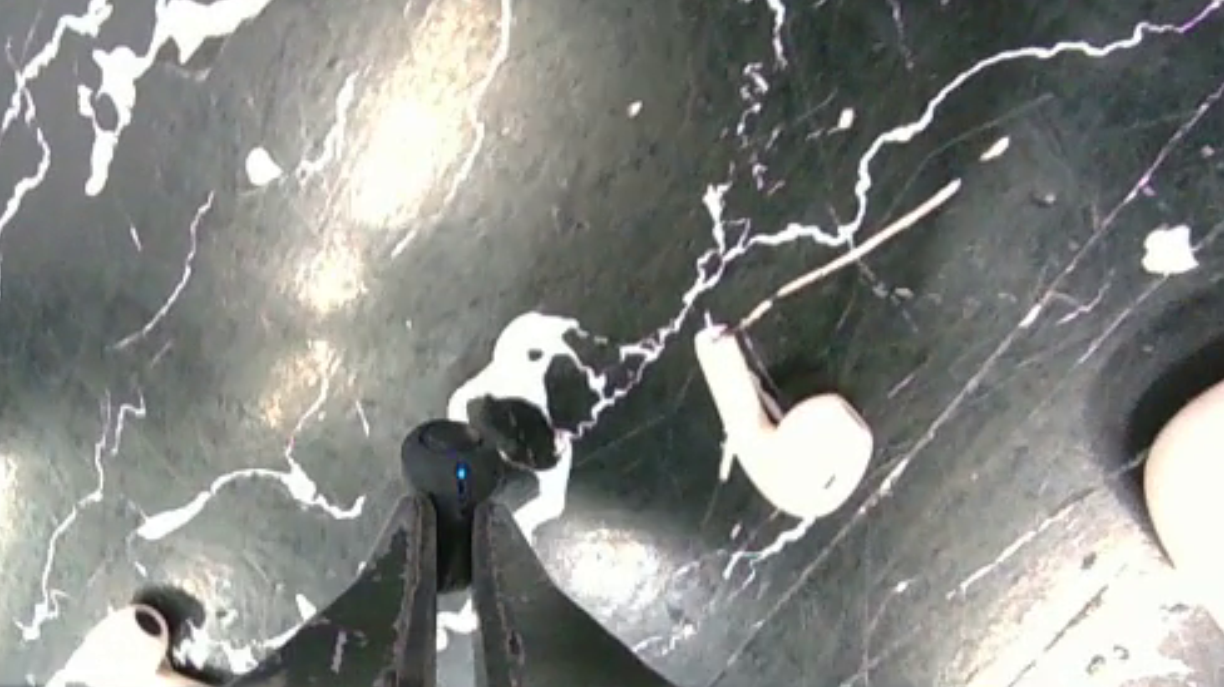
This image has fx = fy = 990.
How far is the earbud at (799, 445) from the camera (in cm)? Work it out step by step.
Physical span ~ 2.5 cm
Edge pixels: (710, 392), (858, 481)
Apparent span = sqrt((858 - 710)**2 + (481 - 392)**2) = 173 px
Depth = focal length * physical span / apparent span = 990 * 2.5 / 173 = 14.3 cm
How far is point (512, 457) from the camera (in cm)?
16.9
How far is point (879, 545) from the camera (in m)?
0.154
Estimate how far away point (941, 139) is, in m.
0.136
